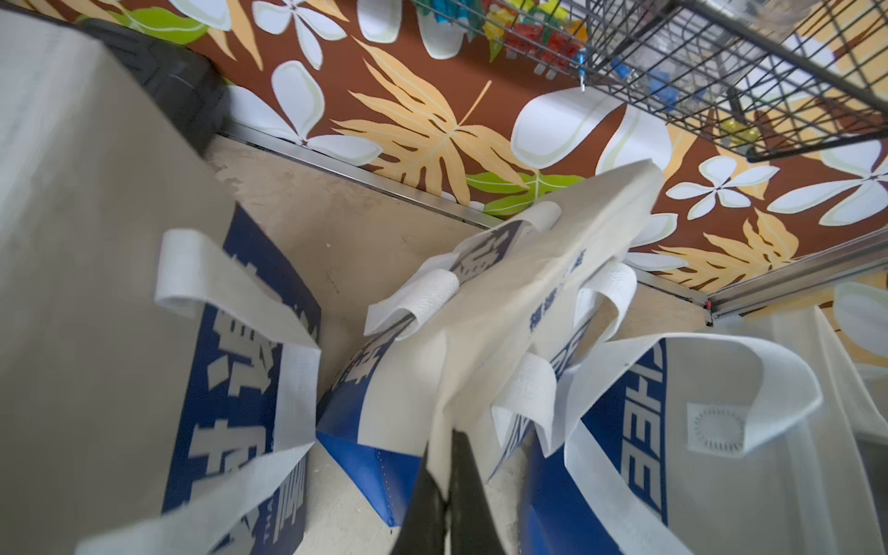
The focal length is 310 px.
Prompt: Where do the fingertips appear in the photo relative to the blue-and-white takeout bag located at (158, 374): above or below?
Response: below

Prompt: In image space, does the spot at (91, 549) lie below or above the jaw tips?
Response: below

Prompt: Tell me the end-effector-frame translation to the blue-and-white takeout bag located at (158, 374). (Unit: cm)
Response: left by 10.1cm, up by 1.0cm, forward by 2.1cm

